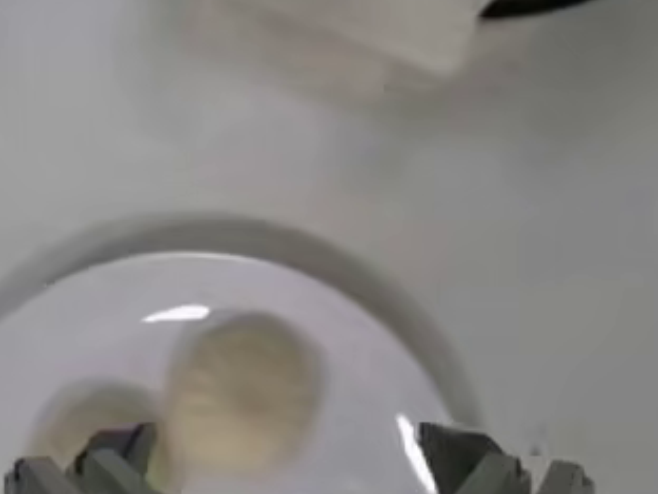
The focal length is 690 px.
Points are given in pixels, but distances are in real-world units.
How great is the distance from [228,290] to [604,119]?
242 mm

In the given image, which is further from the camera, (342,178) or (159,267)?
(342,178)

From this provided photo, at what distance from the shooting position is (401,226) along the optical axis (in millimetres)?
393

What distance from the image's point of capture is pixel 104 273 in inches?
13.30

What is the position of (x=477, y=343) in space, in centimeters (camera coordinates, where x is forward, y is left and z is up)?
(39.5, -8.2, -5.4)

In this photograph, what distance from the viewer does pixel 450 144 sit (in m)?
0.403

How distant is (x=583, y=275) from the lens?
16.17 inches

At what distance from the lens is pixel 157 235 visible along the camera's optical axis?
36.8cm

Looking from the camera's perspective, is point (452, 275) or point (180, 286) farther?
point (452, 275)

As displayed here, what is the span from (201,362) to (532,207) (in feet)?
0.677

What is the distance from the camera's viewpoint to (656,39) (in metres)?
0.432

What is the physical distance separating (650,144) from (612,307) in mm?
98

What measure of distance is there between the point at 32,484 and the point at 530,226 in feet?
1.052

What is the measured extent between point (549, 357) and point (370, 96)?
0.587 ft

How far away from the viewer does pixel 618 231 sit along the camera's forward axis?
16.42 inches

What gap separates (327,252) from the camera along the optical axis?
1.261 feet

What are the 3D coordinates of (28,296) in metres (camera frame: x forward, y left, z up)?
(0.352, 0.160, -0.026)

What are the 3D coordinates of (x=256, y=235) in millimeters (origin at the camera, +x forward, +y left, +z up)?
(378, 41, 6)

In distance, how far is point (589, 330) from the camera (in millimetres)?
409

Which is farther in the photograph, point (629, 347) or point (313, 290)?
point (629, 347)

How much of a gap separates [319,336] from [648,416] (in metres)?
0.202
